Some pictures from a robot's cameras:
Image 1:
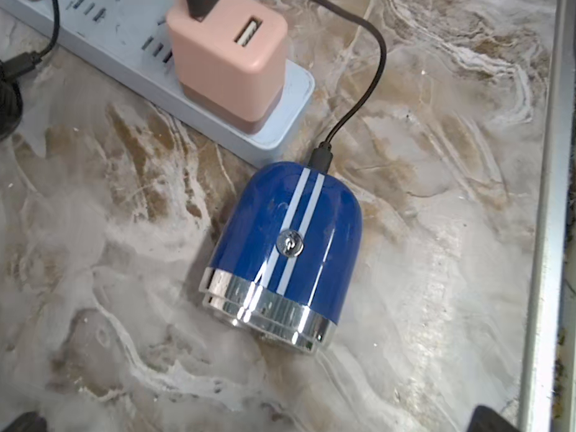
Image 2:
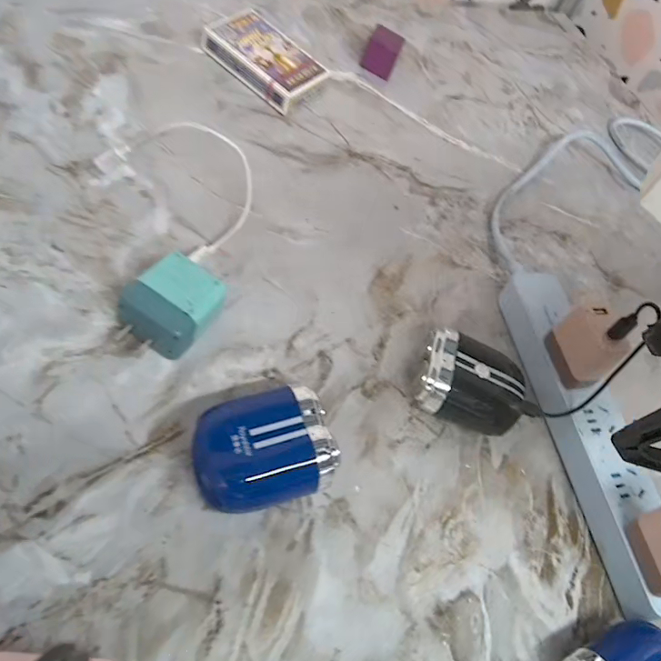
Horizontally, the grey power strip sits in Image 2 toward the right.
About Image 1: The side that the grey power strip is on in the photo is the left.
